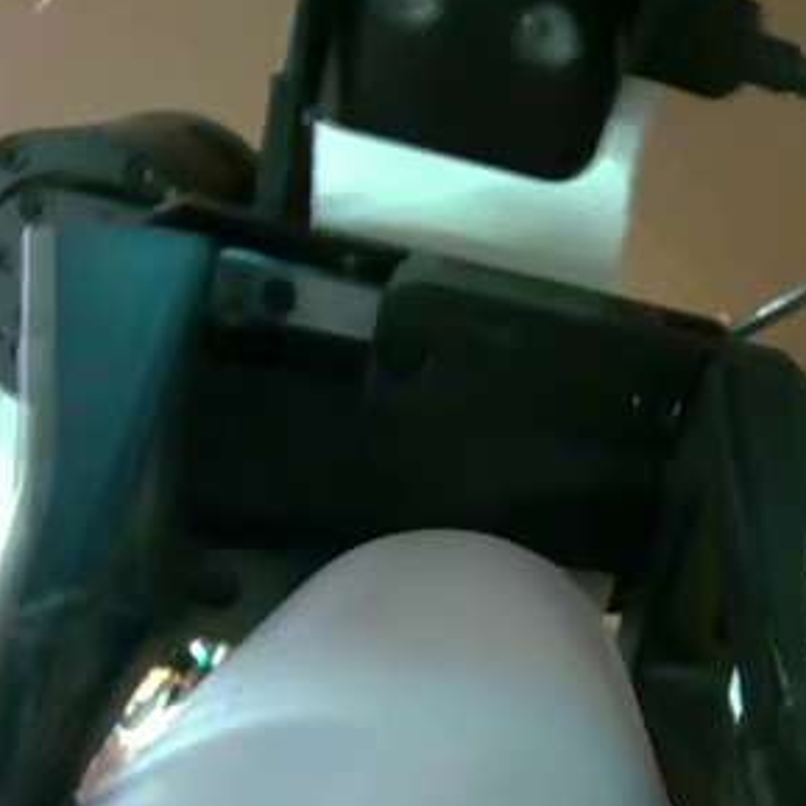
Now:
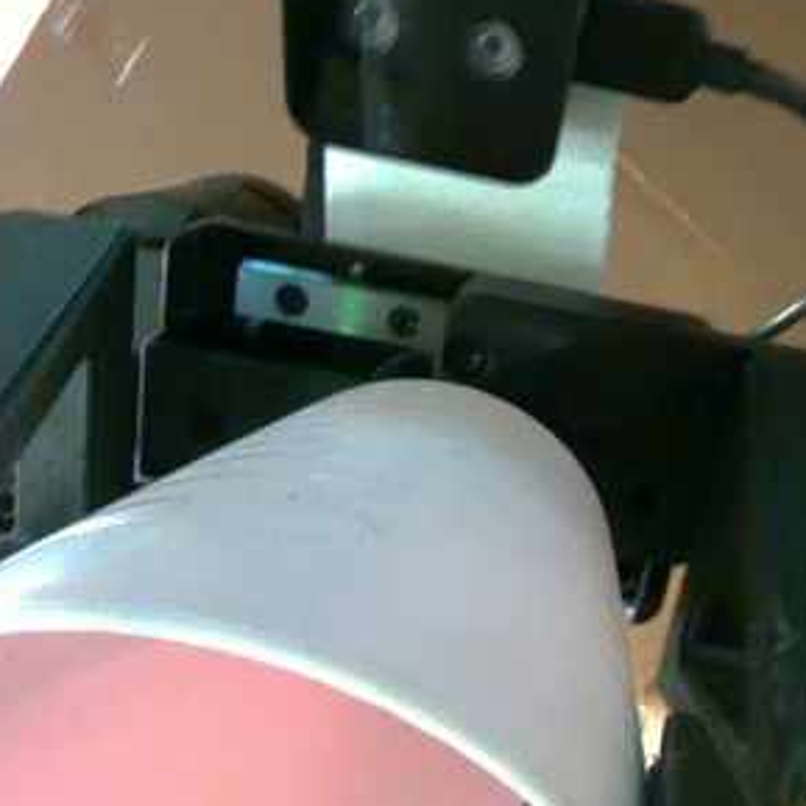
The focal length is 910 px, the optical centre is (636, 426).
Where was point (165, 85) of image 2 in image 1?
[91, 19]
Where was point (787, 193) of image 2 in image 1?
[728, 194]
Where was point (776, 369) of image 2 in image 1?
moved
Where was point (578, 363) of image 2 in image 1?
moved
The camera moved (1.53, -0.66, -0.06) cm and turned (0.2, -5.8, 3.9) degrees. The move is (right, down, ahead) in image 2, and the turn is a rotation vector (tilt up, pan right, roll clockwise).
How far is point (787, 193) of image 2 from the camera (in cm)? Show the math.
Match in image 1: (728, 194)
Lens distortion: small
With the camera's turn undone = (728, 194) rotated by (-0.2, 5.8, -3.9) degrees = (806, 185)
Disparity in x = 806 - 787 = 19 px
Pixels from centre = 806 - 636 = 170 px
Depth = (focal length * move right - pixels from centre * move ahead) / disparity = (910 * 1.53 - 170 * (-0.06)) / 19 = (1392.3 - (-10.2)) / 19 = 1402.5 / 19 = 73.8 cm
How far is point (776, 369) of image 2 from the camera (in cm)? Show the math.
Match in image 1: it moved, so can't triangulate
Depth by eye ~ 15.2 cm
